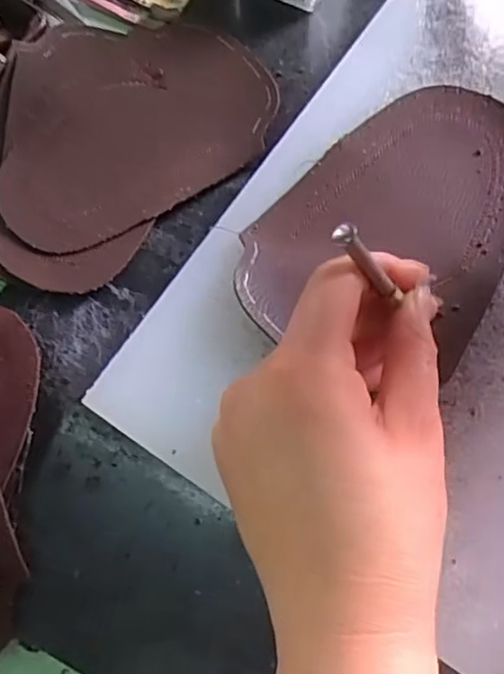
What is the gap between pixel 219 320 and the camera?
0.814 ft

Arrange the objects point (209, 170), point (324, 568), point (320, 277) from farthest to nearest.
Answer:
point (209, 170) > point (320, 277) > point (324, 568)

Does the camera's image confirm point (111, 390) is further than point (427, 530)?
Yes

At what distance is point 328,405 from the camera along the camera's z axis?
0.157m

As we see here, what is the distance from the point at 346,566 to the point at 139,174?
22.6 centimetres

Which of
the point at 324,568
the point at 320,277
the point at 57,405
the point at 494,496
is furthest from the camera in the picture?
the point at 57,405

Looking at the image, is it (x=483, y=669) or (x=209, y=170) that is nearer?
(x=483, y=669)

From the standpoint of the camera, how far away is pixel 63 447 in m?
0.267

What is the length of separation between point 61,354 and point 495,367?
20.1cm

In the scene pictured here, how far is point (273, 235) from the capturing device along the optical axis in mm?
257

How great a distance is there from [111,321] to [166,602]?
134 millimetres

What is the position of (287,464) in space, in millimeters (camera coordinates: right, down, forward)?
(10, 36, 160)

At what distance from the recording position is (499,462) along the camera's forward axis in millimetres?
223

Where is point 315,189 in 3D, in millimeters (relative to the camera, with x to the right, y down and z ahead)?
(29, -68, 264)

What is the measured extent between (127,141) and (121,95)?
0.029 metres

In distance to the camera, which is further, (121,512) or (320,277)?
(121,512)

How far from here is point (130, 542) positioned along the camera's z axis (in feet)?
0.829

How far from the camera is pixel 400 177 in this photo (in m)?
0.264

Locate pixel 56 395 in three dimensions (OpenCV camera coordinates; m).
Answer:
(-0.095, 0.028, 0.274)

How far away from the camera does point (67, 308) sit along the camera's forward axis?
0.945ft

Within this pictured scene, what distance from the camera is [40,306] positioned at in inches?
11.39

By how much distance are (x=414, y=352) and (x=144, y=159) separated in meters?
0.187

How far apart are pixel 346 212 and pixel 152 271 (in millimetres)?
102
